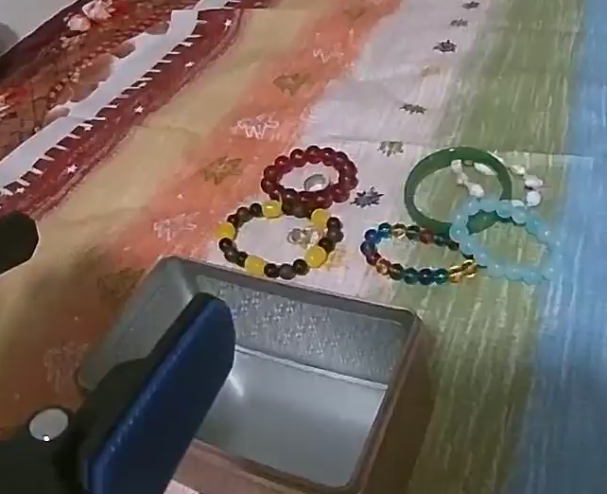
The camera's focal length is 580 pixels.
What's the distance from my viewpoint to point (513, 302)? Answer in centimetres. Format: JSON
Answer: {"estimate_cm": 32.0}
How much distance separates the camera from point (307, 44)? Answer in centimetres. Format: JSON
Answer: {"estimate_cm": 61.0}
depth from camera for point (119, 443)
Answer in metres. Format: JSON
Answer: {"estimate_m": 0.080}
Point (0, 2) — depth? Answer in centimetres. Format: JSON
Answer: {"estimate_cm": 84.0}
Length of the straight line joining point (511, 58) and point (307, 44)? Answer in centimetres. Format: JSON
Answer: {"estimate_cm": 22.5}
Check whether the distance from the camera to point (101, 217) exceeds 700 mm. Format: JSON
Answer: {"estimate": false}
